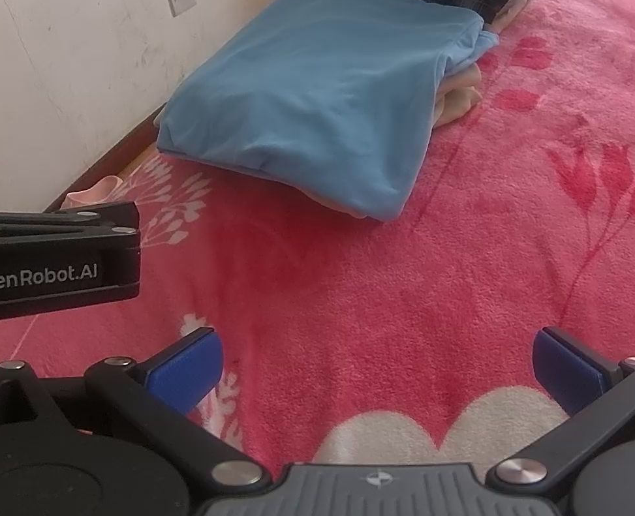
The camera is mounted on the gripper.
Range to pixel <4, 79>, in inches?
33.1
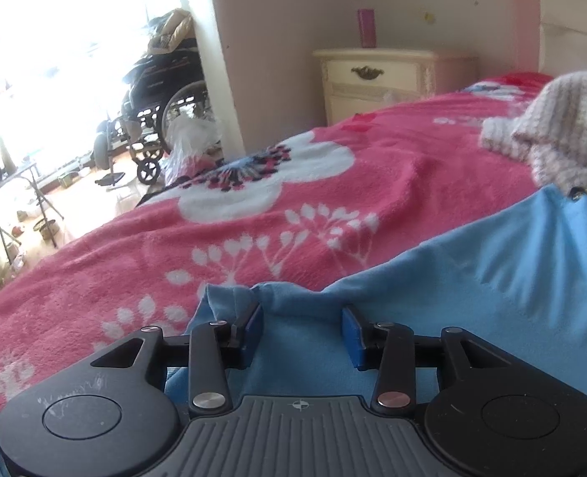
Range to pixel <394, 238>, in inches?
7.5
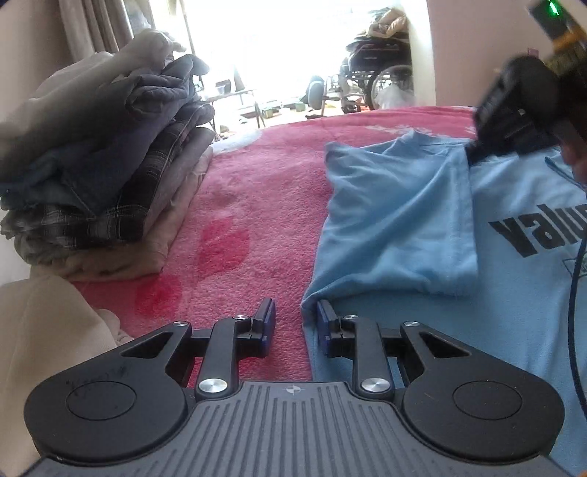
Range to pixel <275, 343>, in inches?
5.7
